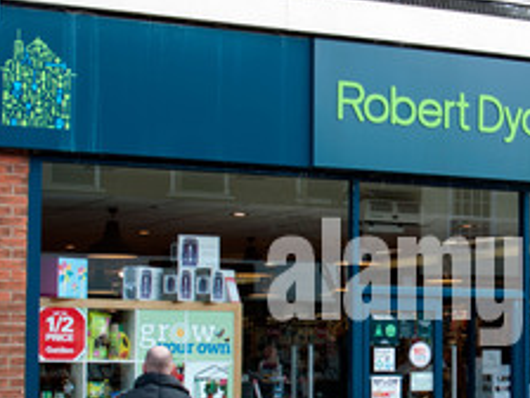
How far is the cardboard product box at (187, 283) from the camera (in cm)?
1048.4
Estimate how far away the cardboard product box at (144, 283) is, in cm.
1031.2
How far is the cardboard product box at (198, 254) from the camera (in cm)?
1052.3
